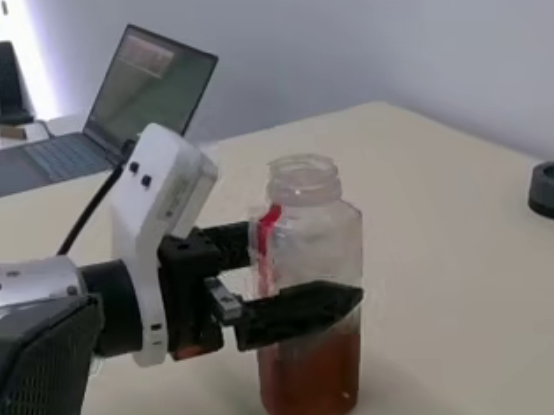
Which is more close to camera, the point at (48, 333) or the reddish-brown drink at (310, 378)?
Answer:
The point at (48, 333)
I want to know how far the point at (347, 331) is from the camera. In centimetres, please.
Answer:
37.9cm
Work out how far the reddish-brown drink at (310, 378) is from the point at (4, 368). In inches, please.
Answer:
12.8in
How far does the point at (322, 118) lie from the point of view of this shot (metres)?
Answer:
0.908m
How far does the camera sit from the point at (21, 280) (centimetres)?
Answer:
30.3cm
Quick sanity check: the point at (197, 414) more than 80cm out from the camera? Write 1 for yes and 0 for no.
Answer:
0
